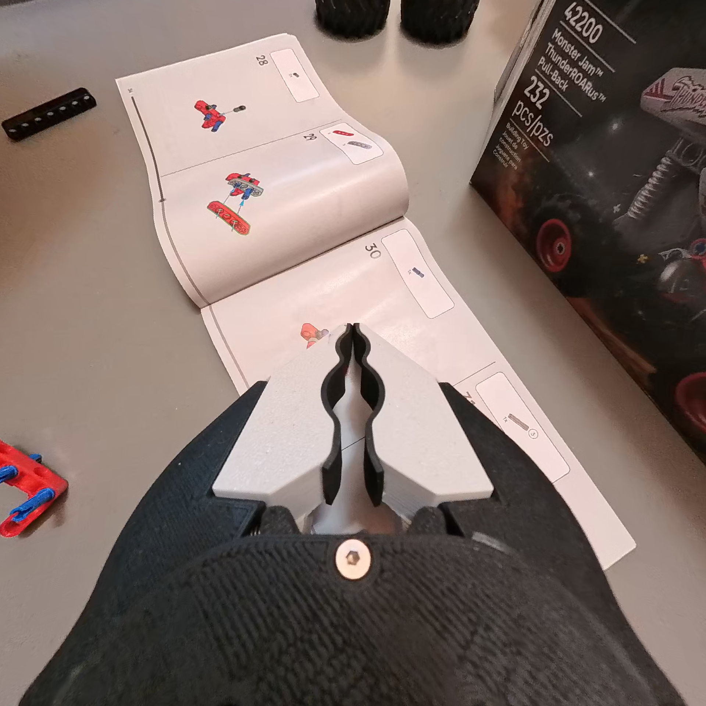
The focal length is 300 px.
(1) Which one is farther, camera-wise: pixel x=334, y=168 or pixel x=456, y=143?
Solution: Pixel x=456, y=143 is further.
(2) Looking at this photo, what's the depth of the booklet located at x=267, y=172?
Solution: Approximately 16.1cm.
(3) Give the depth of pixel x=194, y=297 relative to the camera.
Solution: 15.0cm, roughly.
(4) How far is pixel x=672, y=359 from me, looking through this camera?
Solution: Estimated at 13.0cm.
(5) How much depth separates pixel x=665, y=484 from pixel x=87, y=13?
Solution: Pixel x=87, y=13 is farther by 8.3cm.
